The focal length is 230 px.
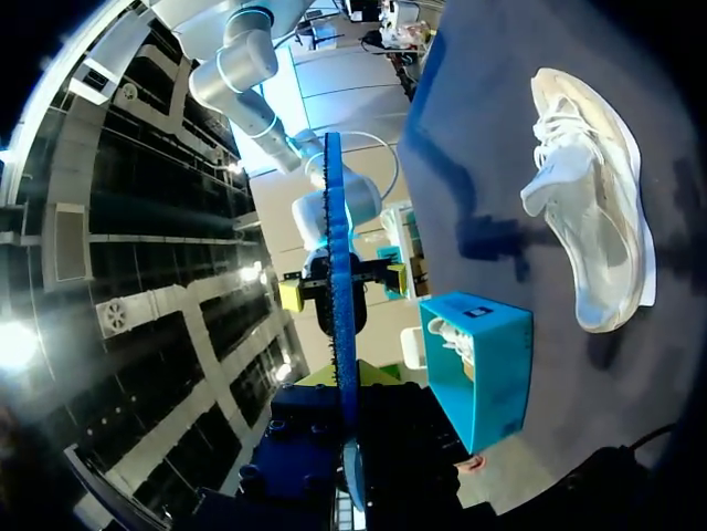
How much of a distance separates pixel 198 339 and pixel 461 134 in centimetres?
555.1

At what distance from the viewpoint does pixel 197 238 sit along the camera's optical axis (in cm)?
457.8

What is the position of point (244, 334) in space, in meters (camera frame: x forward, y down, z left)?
(5.725, 1.723, 2.901)

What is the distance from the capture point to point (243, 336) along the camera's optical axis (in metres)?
5.68

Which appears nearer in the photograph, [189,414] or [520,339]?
[520,339]

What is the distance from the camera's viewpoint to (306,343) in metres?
2.59

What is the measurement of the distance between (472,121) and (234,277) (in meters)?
6.44

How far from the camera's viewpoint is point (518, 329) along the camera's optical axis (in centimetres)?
33.3

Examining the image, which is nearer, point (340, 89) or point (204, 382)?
point (340, 89)

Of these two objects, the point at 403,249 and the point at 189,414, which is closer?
the point at 403,249

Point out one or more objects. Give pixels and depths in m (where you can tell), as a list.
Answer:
- shoe (591, 199)
- insole (339, 321): 0.076 m

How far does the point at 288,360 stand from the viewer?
7146 millimetres

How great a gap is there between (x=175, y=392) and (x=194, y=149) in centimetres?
568.6

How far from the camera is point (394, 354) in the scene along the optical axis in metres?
2.60

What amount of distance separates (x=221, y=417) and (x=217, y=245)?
430.3 cm

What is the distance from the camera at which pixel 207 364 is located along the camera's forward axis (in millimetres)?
4239

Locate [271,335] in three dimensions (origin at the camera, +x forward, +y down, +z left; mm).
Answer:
(6731, 1991, 2477)

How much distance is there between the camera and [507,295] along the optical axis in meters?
0.41
